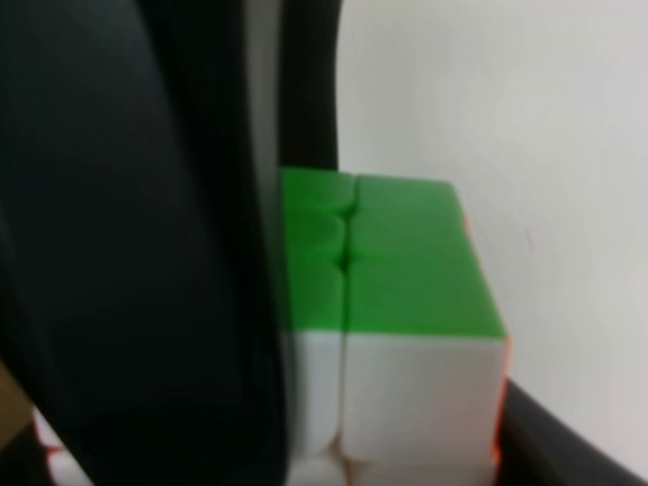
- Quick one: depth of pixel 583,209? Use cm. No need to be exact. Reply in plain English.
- The estimated depth of pixel 583,209 from the camera is 45 centimetres.
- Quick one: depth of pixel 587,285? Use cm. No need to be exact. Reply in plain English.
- The estimated depth of pixel 587,285 from the camera is 42 centimetres.
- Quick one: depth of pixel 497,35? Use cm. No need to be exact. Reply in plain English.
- The estimated depth of pixel 497,35 from the camera is 48 centimetres.
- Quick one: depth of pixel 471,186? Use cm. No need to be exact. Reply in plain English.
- The estimated depth of pixel 471,186 from the camera is 46 centimetres.
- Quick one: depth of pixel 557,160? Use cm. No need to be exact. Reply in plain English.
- The estimated depth of pixel 557,160 from the camera is 47 centimetres.
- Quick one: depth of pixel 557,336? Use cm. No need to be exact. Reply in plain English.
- The estimated depth of pixel 557,336 from the camera is 40 centimetres.
